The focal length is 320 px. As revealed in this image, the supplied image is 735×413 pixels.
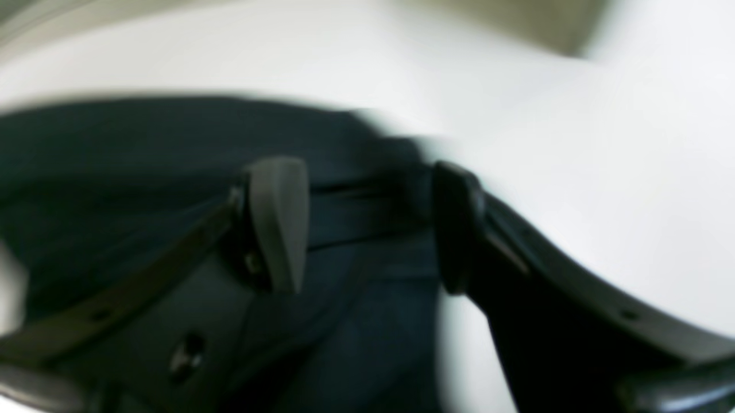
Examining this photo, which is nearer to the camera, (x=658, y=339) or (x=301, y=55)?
(x=658, y=339)

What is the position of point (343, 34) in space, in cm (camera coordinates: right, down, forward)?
(-2.5, -17.7, 32.1)

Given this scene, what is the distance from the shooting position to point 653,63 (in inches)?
11.22

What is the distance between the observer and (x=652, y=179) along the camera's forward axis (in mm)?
245

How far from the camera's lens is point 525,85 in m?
0.285

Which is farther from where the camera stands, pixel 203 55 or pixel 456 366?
pixel 203 55

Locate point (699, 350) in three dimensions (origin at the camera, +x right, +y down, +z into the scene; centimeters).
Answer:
(4.6, 2.0, 4.3)

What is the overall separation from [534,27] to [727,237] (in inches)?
9.42

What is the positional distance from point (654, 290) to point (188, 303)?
11.01 inches

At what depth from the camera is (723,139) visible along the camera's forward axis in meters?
0.252

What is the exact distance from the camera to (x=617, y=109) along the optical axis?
10.67 inches

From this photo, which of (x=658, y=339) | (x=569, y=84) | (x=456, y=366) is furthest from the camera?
(x=569, y=84)

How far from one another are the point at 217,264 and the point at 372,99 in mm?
244

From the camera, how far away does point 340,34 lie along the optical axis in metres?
0.321

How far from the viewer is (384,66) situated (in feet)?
0.992

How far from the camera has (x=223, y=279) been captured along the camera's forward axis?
0.077 m

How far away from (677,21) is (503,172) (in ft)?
0.842

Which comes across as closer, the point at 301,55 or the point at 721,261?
the point at 721,261

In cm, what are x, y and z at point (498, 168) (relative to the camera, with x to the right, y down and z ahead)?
(10.6, -3.1, 25.6)

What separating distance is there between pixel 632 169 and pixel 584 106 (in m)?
0.067

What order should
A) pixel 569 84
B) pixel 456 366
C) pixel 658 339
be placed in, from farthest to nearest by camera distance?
pixel 569 84
pixel 456 366
pixel 658 339

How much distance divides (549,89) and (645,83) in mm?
84

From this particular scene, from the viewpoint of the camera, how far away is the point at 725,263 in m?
0.218
